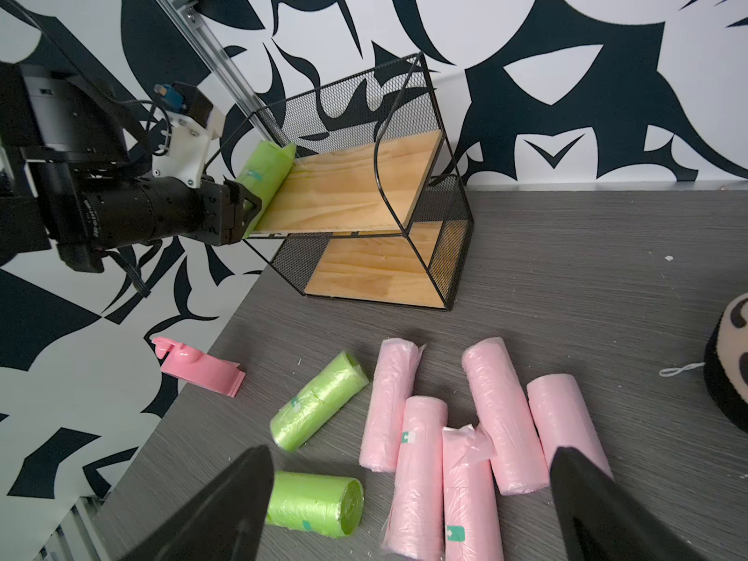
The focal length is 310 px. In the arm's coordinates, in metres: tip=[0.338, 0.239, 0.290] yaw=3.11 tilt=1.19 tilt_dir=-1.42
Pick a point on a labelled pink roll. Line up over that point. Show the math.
Labelled pink roll: at (500, 400)
Spot straight below the gripper: (538, 530)
Error right in the image ≈ -0.009 m
Error up in the image ≈ 0.098 m
Image right, in the arm's axes = (cos(yaw), sin(yaw)) = (cos(3.11), sin(3.11)) = (-1.000, 0.032)
Image up, in the arm's axes = (-sin(yaw), cos(yaw)) = (-0.032, -1.000)
Move = error right * image right + error up * image up = -0.009 * (-1.000, 0.032) + 0.098 * (-0.032, -1.000) = (0.006, -0.098) m
New position = tip + move = (0.338, 0.239) + (0.006, -0.098) = (0.344, 0.141) m
Distance to move = sqrt(0.006^2 + (-0.098)^2) = 0.098 m
Lined up before moving (within 0.02 m)? 0.098 >= 0.02, so no
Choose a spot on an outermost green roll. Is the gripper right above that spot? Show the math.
Outermost green roll: at (326, 394)
Spot straight below the gripper: (538, 530)
Error right in the image ≈ -0.229 m
Error up in the image ≈ 0.133 m
Image right, in the arm's axes = (cos(yaw), sin(yaw)) = (cos(3.11), sin(3.11)) = (-1.000, 0.032)
Image up, in the arm's axes = (-sin(yaw), cos(yaw)) = (-0.032, -1.000)
Move = error right * image right + error up * image up = -0.229 * (-1.000, 0.032) + 0.133 * (-0.032, -1.000) = (0.225, -0.140) m
New position = tip + move = (0.338, 0.239) + (0.225, -0.140) = (0.563, 0.099) m
Distance to move = sqrt(0.225^2 + (-0.140)^2) = 0.265 m
Lined up (within 0.02 m)? 0.265 >= 0.02, so no
